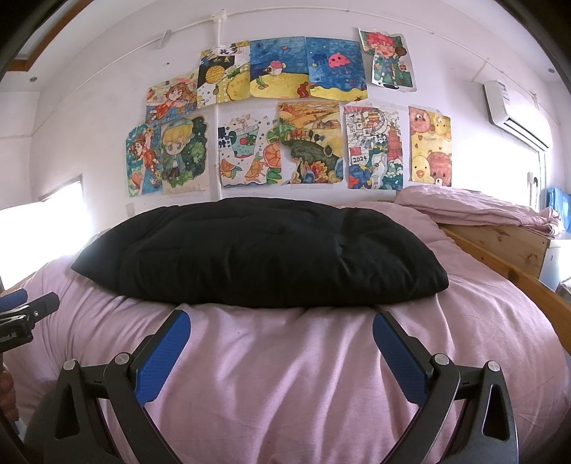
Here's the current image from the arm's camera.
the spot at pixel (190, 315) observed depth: 8.1 inches
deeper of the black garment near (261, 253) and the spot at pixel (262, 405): the black garment near (261, 253)
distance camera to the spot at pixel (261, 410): 4.5 inches
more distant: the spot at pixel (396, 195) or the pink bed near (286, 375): the spot at pixel (396, 195)
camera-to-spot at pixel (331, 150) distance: 31.8 inches
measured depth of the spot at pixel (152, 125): 31.5 inches
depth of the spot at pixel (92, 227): 40.0 inches
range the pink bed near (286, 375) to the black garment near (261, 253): 4.4 inches
